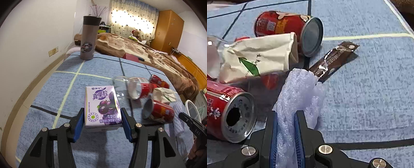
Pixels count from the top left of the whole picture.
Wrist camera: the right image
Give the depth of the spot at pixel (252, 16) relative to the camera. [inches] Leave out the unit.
13.1

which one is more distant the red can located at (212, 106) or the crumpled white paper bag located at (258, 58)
crumpled white paper bag

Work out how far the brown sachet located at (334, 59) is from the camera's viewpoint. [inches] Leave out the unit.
8.1

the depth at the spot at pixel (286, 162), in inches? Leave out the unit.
4.2

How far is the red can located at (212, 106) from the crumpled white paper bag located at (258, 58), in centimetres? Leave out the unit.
6.5

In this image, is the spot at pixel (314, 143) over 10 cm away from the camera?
Nope.

